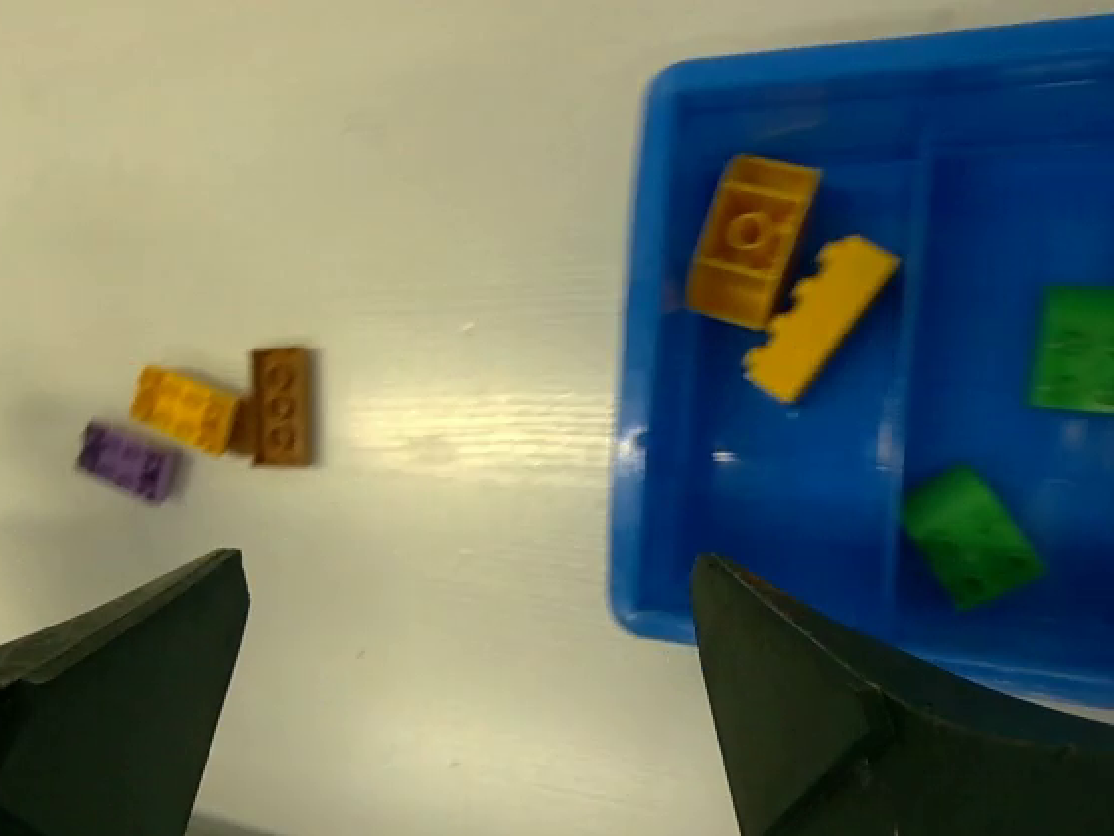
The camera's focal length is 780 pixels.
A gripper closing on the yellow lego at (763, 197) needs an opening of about 3.5 centimetres.
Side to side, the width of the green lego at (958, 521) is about 3.2 centimetres.
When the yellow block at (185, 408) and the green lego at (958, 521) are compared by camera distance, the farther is the yellow block.
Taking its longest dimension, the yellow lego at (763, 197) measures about 6.1 centimetres.
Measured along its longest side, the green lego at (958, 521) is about 4.7 centimetres.
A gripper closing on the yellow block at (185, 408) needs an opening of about 3.3 centimetres.
